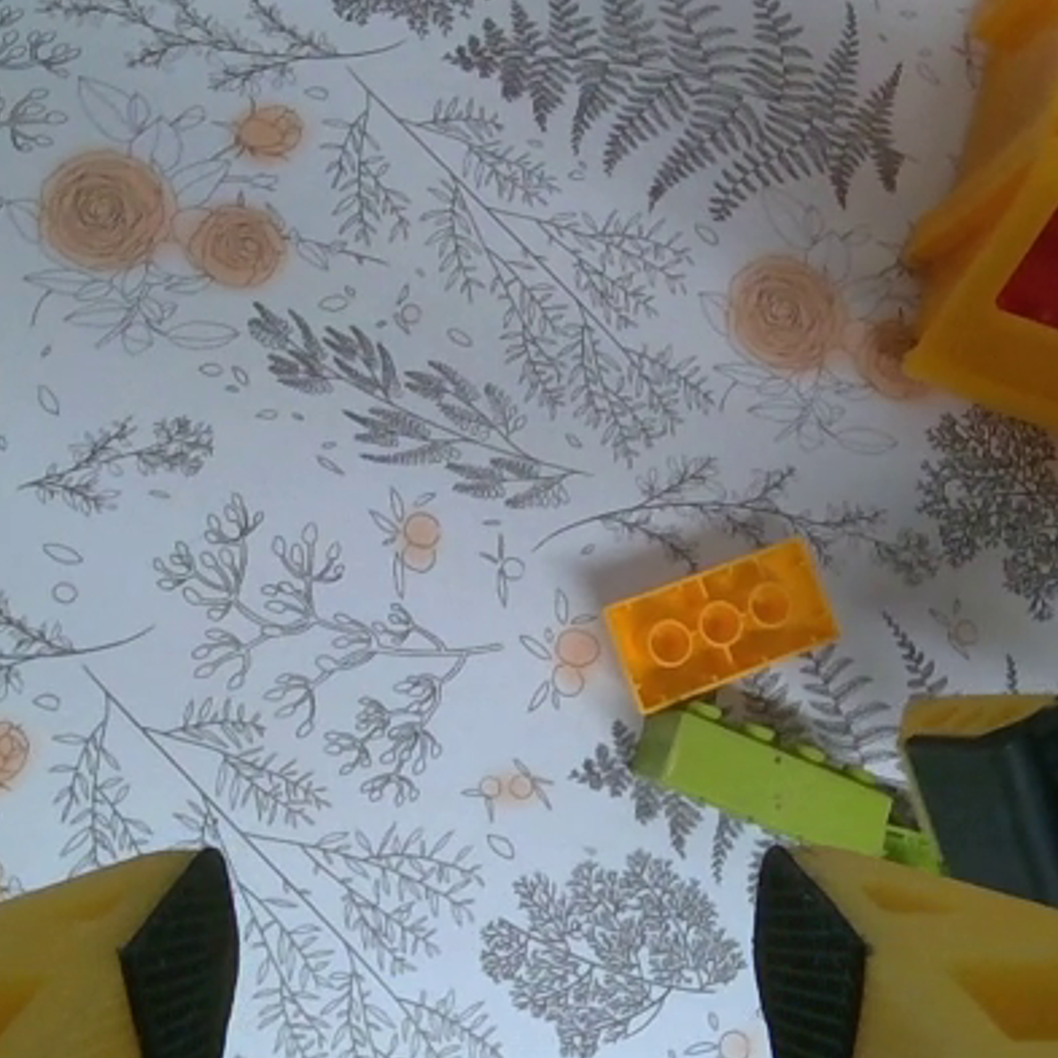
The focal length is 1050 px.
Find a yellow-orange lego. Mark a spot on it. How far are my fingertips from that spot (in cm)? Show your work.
Where the fingertips would meet: at (495, 897), depth: about 9.4 cm
Yellow-orange lego: at (709, 631), depth: about 30.0 cm
Ahead = object depth - fingertip depth = 30.0 - 9.4 = 20.6 cm
Right of the fingertips: about 6.5 cm
Down from the fingertips: about -0.1 cm
Straight-line distance = sqrt(ahead^2 + right^2 + down^2) = sqrt(20.6^2 + 6.5^2 + (-0.1)^2) = 21.6 cm
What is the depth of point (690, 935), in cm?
30.2
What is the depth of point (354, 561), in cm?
30.8
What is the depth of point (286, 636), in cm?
30.2
